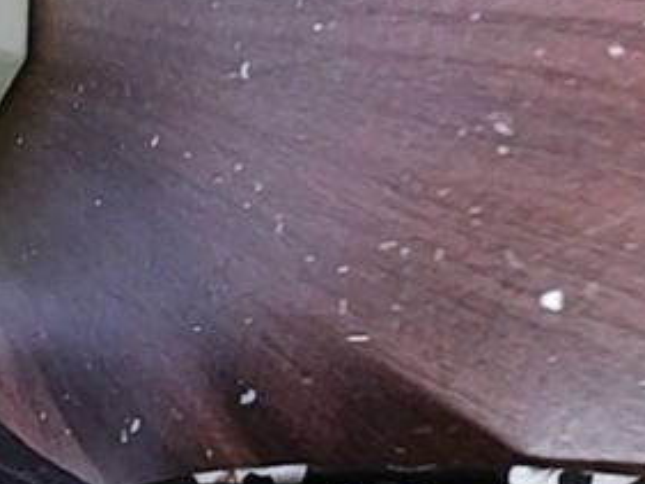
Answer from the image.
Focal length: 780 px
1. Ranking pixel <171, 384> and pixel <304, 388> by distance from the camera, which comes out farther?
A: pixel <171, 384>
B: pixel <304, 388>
A
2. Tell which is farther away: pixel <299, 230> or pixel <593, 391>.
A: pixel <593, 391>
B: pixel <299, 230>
B
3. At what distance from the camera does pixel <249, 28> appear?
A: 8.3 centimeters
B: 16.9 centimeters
B
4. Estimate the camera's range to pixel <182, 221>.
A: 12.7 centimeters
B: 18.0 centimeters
B
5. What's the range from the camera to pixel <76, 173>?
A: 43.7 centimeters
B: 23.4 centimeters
B
